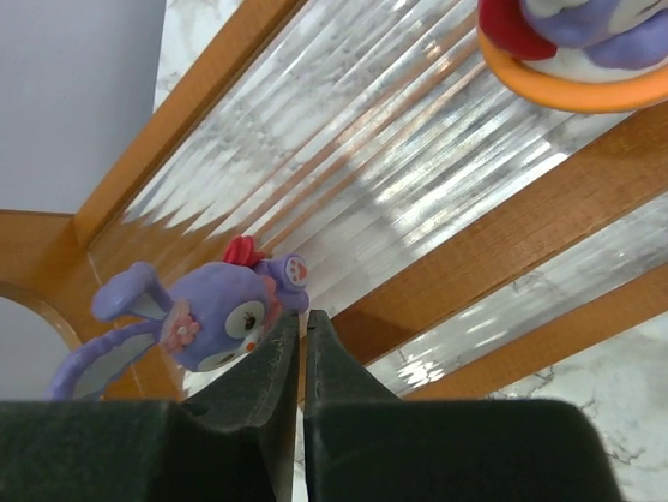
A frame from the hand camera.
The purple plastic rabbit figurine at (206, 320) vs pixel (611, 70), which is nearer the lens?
Pixel (611, 70)
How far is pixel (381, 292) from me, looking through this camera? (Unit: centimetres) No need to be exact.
About 16 centimetres
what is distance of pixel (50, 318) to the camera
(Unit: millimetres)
About 217 millimetres
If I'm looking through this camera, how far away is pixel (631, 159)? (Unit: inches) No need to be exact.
About 5 inches
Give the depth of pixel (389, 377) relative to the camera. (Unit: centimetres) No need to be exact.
About 32 centimetres
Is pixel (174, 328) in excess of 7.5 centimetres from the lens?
Yes
